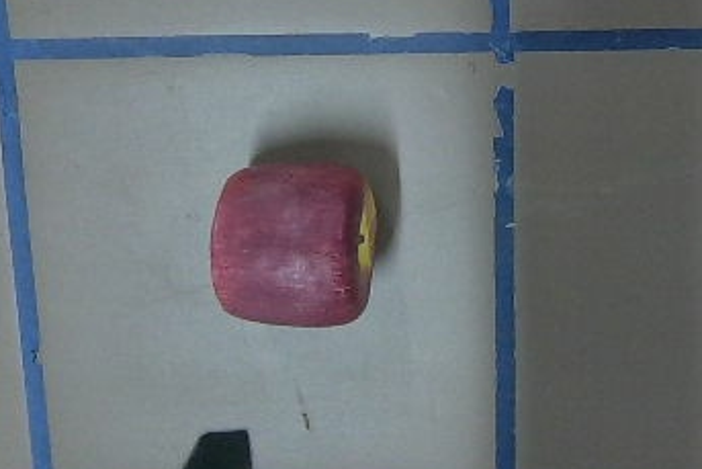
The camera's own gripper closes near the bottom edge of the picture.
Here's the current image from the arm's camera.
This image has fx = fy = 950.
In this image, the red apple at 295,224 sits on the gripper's left.
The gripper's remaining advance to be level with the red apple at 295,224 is 9.8 in.
